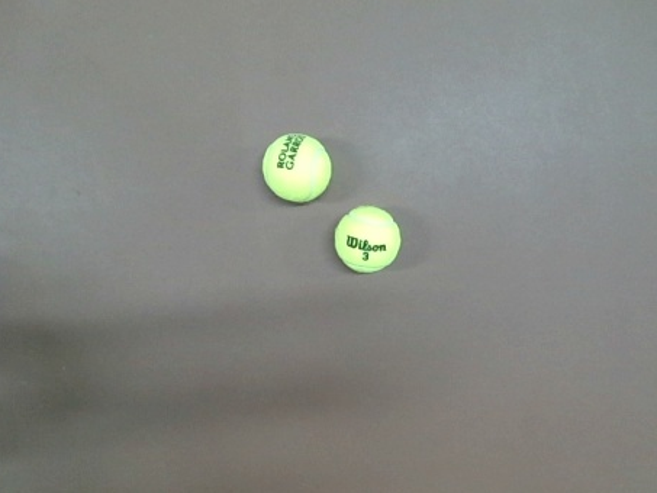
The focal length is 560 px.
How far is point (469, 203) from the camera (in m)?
0.607
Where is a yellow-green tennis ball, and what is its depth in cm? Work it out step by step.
Position in the image: (298, 164)
Opposite edges: (263, 168), (331, 168)
Span in pixels = 331 − 263 = 68 px
Actual span ≈ 6.6 cm
Distance = focal length × actual span ÷ span in pixels = 560 × 6.6 ÷ 68 = 54.4 cm
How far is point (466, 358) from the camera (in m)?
0.645
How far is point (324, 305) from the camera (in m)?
0.631
